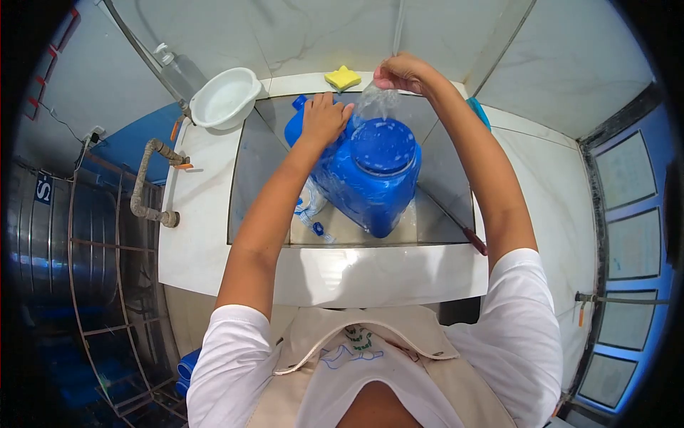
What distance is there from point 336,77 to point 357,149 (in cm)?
28.1

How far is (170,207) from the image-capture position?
0.481 metres

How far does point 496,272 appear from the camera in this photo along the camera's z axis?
0.639 ft

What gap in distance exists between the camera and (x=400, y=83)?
0.318m

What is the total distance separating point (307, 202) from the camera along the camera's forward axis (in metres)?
0.883

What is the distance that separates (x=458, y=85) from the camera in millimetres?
552

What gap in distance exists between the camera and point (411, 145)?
1.213 ft

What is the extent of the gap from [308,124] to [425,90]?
213 mm

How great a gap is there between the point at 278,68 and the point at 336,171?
371 millimetres

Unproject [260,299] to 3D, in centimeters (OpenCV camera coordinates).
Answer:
(-9.9, 9.8, 22.5)

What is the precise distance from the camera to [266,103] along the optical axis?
555 mm

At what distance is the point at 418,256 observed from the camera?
448mm

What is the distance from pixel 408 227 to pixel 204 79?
911 mm

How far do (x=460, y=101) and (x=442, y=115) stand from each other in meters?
0.036

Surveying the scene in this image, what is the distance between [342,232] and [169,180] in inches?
26.24

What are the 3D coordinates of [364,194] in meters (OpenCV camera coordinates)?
(0.034, -0.037, 0.431)

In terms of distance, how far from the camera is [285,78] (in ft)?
1.788

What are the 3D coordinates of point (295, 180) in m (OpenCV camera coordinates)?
(-0.076, -0.049, 0.319)
